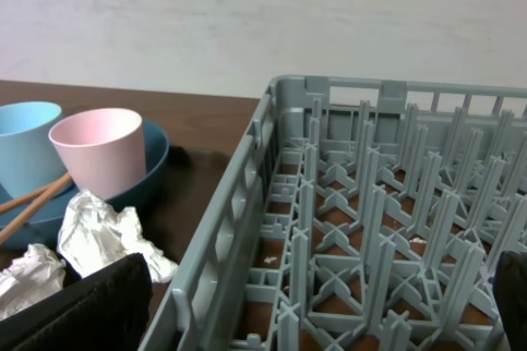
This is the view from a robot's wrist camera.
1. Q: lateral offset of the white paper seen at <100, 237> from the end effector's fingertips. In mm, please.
166 to the left
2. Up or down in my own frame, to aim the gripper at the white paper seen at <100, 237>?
down
